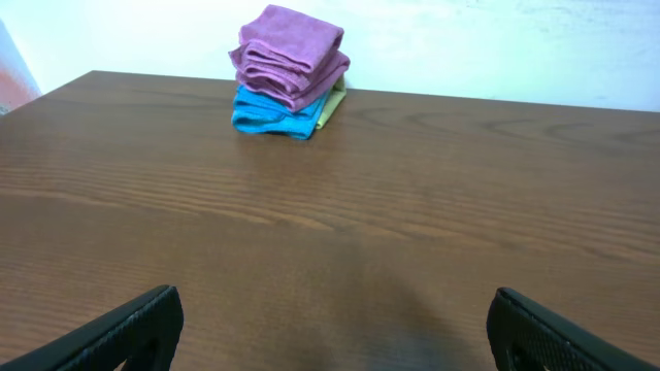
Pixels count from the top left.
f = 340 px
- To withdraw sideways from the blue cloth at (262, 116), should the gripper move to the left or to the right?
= right
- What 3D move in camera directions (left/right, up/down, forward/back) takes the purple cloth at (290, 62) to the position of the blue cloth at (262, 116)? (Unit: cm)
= left 4; down 6; forward 5
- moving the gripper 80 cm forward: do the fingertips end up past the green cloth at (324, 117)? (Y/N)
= Y.
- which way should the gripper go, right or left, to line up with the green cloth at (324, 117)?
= left
